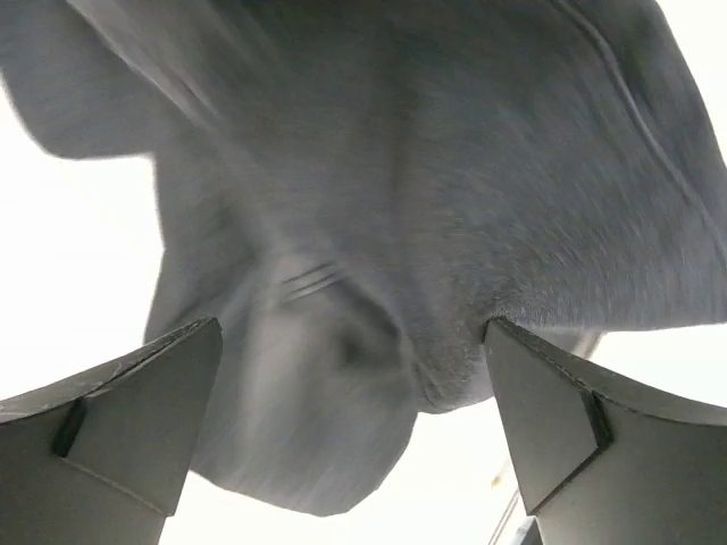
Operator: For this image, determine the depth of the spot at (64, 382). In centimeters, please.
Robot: That's 9.3 cm.
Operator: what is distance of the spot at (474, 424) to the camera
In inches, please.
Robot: It's 11.6 in away.
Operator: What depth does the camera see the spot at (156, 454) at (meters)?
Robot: That's 0.107 m.
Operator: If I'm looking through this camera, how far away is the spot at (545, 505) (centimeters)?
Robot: I'd estimate 10.1 cm.
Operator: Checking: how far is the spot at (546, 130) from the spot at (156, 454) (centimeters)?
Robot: Roughly 17.2 cm.
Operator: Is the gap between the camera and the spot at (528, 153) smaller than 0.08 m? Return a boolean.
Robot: False
